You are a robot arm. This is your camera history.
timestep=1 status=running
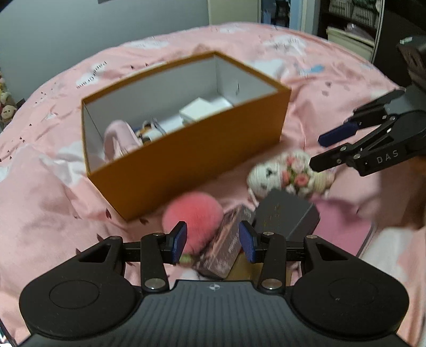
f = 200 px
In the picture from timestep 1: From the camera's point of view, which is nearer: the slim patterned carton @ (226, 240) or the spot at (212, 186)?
The slim patterned carton @ (226, 240)
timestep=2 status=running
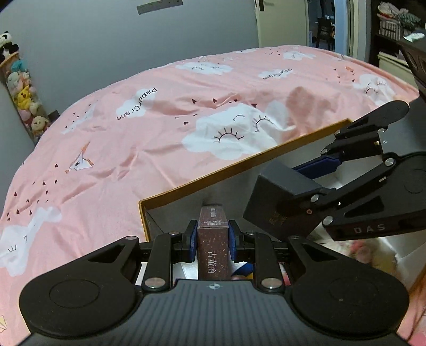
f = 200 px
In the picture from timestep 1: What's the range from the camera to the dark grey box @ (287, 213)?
21.5 centimeters
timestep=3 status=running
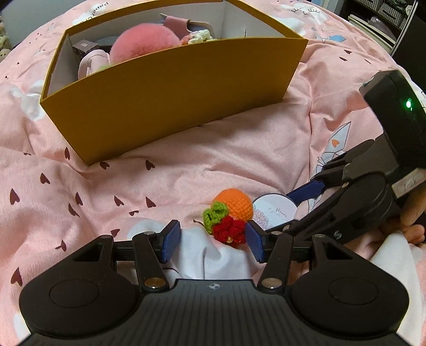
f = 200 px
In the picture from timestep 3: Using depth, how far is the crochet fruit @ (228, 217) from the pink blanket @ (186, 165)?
9.0 centimeters
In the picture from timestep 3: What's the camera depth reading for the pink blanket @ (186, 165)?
22.7 centimeters
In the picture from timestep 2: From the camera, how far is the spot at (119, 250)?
8.2 centimeters
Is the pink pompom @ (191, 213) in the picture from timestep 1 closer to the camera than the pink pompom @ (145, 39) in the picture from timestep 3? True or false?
False
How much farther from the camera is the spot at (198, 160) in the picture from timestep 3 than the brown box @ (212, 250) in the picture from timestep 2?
9.8 centimeters
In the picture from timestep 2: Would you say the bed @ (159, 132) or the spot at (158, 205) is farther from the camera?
The bed @ (159, 132)
